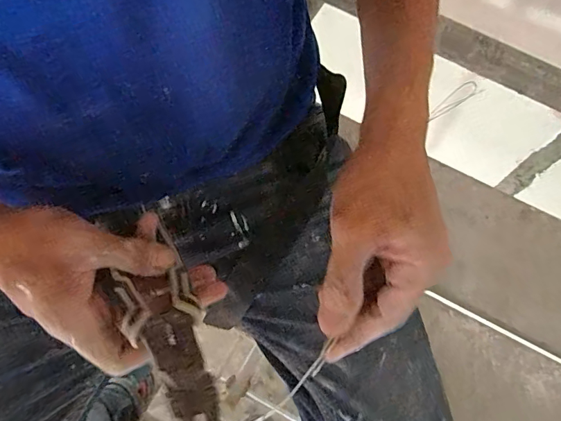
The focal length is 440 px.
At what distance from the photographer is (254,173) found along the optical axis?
0.402m

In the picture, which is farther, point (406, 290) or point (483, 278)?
point (483, 278)

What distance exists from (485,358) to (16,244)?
47.9 cm

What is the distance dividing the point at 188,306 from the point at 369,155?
0.147m

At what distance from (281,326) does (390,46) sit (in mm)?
254

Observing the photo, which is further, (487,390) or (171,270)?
(487,390)

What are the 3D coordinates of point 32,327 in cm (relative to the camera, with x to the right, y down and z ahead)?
(-22.8, 10.9, 41.2)

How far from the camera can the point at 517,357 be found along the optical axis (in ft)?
1.619

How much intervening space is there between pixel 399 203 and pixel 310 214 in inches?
6.61

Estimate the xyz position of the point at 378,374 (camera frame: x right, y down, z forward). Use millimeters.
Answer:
(86, 145, 380)

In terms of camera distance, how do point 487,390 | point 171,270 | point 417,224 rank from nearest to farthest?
point 417,224 → point 171,270 → point 487,390

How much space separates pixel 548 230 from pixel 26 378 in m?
0.588

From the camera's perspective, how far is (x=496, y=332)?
503 mm

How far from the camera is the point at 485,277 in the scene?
526 mm

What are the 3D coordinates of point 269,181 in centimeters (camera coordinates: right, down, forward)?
(-1.0, -2.6, 40.5)

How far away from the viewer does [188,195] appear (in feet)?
1.270

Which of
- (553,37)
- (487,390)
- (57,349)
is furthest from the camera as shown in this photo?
(553,37)

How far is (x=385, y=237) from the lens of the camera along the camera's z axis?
25.2 cm

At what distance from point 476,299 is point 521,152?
56.9 cm

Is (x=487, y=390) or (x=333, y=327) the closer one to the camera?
(x=333, y=327)

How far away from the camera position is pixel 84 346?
0.270 metres

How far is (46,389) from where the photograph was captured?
40.7 centimetres

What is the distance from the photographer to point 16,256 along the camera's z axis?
0.882 ft
